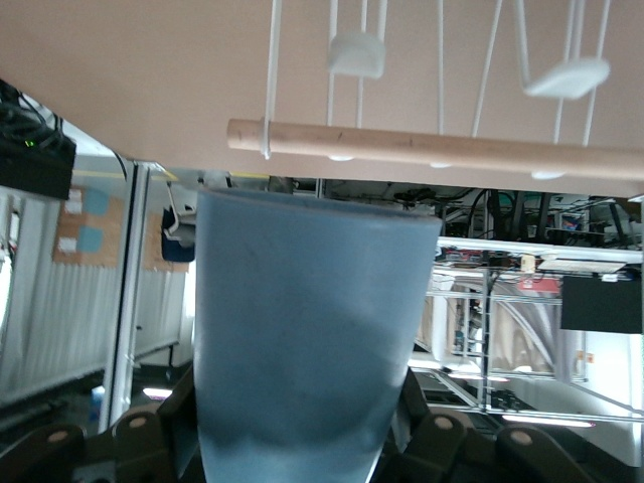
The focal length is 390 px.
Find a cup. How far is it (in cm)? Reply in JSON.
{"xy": [312, 331], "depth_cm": 10.0}
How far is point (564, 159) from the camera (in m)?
0.180
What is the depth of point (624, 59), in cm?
38.1
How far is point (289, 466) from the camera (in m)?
0.113
